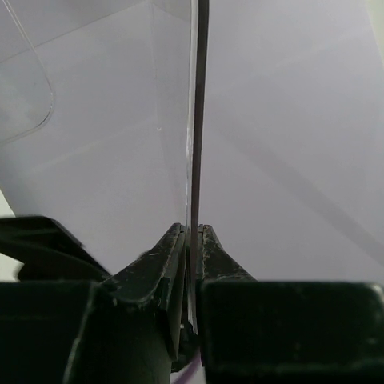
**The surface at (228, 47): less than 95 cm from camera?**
Yes.

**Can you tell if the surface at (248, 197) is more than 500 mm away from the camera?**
Yes.

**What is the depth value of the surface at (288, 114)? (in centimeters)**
About 75.8 cm.

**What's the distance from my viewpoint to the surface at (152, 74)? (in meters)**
About 0.736 m.

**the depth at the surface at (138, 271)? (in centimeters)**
About 8.8 cm.

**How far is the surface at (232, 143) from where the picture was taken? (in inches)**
About 30.1 in.

